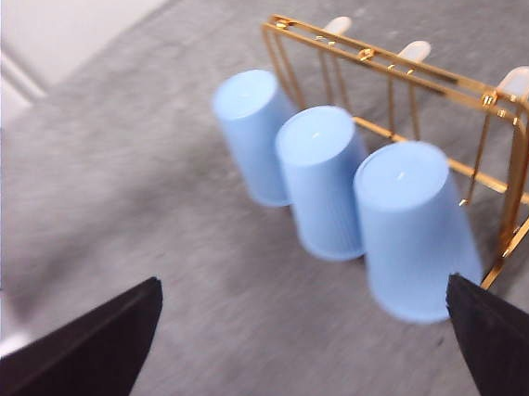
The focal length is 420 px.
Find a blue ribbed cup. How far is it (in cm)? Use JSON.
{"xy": [320, 148], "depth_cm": 28.1}
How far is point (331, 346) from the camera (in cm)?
35.0
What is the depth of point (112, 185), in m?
0.555
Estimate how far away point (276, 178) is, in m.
0.374
